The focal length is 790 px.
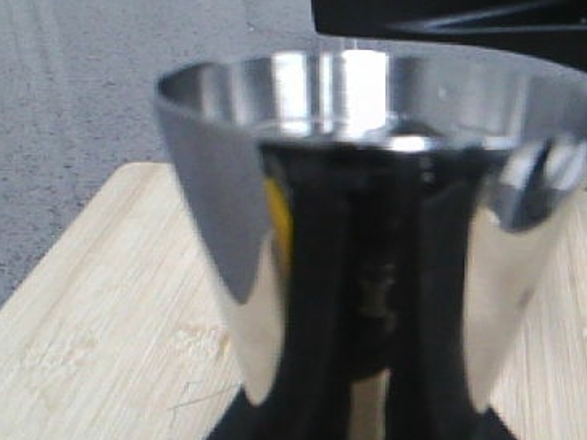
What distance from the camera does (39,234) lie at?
32.4 centimetres

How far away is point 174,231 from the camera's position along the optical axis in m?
0.288

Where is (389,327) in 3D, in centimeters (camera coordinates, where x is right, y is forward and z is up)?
(0.8, 6.5, -0.9)

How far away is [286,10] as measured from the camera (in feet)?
1.797

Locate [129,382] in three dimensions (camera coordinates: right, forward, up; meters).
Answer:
(-0.044, 0.225, -0.044)

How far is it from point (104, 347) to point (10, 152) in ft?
0.590

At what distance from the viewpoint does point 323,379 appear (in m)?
0.070

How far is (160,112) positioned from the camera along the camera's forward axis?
0.250 ft

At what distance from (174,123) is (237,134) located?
0.012 m

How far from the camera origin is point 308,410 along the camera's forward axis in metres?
0.074

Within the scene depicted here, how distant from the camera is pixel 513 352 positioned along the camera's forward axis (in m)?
0.225

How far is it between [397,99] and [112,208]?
0.212 m

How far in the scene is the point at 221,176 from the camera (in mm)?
66

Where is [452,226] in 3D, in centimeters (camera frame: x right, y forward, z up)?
(1.2, 6.0, -0.1)

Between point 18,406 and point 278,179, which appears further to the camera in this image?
point 18,406

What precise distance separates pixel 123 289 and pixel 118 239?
2.9 cm

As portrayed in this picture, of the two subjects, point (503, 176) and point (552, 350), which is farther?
point (552, 350)

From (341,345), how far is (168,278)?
20.2 centimetres

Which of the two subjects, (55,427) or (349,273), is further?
(55,427)

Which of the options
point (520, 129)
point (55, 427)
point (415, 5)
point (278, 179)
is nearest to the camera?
point (278, 179)

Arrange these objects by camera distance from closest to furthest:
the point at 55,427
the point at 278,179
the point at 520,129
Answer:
the point at 278,179 → the point at 520,129 → the point at 55,427

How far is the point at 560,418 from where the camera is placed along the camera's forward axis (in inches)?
8.03
